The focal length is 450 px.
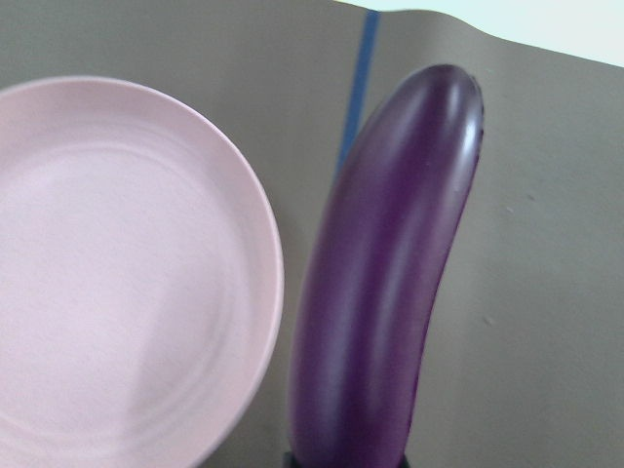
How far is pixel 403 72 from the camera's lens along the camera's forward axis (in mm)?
316

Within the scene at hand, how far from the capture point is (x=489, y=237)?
0.936 ft

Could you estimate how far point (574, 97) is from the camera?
0.317 m

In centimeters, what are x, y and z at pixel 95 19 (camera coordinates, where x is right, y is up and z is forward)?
(-15.4, 15.5, 32.1)

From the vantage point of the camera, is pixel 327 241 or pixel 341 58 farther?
pixel 341 58

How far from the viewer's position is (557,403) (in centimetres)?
25.9

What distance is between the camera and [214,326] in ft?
0.845

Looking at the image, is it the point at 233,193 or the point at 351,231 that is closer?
the point at 351,231

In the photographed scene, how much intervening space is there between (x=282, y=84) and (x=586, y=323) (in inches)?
9.70

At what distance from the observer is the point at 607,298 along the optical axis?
0.277 metres

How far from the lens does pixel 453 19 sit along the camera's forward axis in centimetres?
33.2

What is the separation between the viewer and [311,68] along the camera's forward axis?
1.036 feet

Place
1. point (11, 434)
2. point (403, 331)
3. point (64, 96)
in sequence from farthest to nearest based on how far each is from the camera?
point (64, 96) > point (11, 434) > point (403, 331)

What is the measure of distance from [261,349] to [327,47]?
0.213 m

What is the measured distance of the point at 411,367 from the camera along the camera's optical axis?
0.134 meters

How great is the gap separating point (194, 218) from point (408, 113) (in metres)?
0.173

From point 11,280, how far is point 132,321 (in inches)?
2.94

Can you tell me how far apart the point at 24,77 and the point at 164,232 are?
0.503ft

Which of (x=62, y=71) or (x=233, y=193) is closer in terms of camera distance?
(x=233, y=193)

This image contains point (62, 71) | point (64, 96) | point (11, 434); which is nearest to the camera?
point (11, 434)

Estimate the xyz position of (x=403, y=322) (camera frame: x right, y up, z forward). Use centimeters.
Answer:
(2.6, -2.4, 12.8)

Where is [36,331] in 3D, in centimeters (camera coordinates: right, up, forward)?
(-15.4, -5.3, 25.3)

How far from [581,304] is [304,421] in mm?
220
